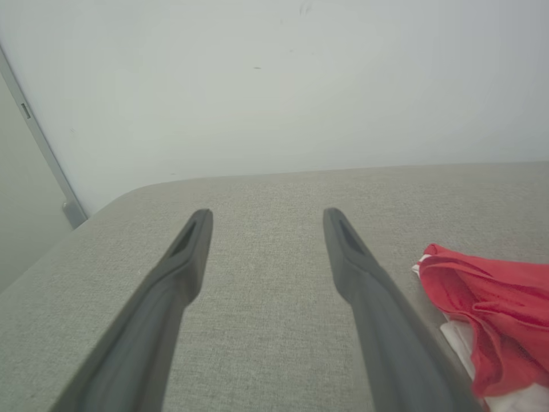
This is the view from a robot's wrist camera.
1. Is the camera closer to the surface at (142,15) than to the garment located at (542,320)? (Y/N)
N.
